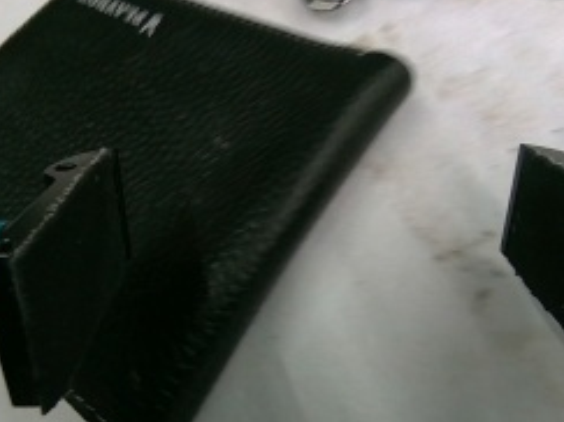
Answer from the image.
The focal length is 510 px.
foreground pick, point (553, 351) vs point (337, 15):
point (553, 351)
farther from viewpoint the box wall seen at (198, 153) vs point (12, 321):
can't see any box wall
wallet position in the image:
(168, 147)
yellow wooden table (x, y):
no yellow wooden table visible
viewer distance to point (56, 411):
10.8 centimeters
